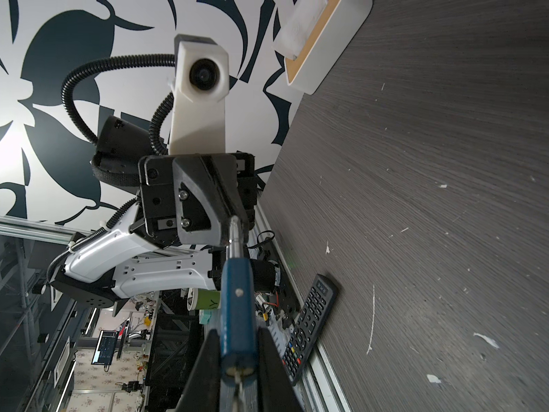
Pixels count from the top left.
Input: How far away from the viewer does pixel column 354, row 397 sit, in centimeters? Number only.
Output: 30
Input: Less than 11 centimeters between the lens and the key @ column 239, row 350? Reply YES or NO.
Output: YES.
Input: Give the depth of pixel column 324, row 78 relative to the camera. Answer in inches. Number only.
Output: 20
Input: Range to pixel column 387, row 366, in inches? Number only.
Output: 11
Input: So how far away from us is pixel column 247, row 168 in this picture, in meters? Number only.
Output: 0.22
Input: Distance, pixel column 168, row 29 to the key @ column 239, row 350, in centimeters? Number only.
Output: 63
